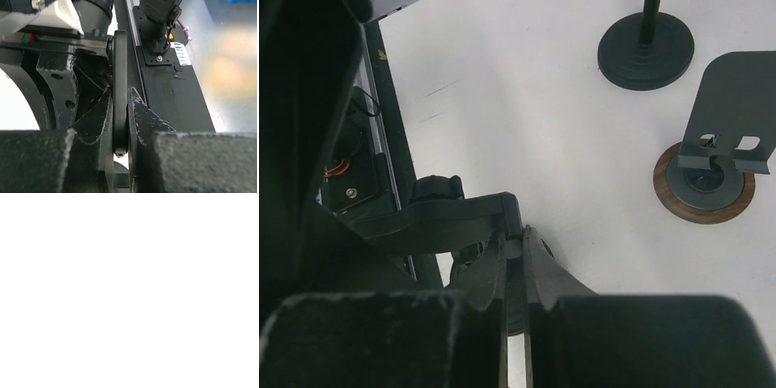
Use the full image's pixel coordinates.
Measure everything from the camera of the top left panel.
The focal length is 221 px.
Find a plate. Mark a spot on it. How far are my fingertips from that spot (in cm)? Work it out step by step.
Where the fingertips would meet: pixel (121, 92), depth ≈ 14.9 cm
Plate: pixel (120, 63), depth ≈ 12.1 cm
Forward = object depth - fingertip depth = 12.1 - 14.9 = -2.8 cm
Right of the fingertips ≈ 0.0 cm
Down from the fingertips ≈ -1.9 cm
Straight-line distance = √(forward² + right² + down²) = √((-2.8)² + 0.0² + (-1.9)²) = 3.4 cm
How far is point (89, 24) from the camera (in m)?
0.169
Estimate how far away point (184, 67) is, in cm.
53.2
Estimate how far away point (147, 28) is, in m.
0.525
